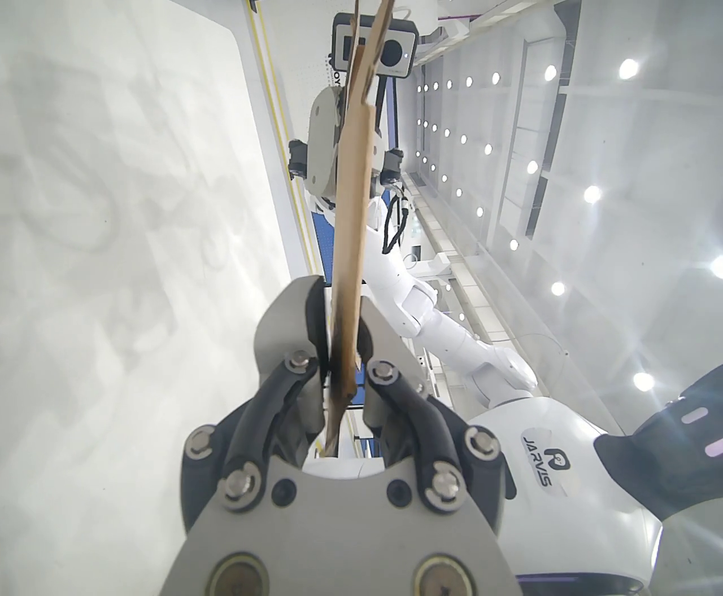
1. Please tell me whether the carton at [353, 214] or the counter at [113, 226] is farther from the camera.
the counter
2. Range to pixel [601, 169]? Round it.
about 10 feet
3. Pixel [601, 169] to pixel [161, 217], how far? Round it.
about 16 feet
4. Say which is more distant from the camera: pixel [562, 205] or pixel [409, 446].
pixel [562, 205]
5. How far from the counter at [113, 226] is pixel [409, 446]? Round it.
about 1 foot
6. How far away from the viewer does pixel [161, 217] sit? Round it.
about 1 foot
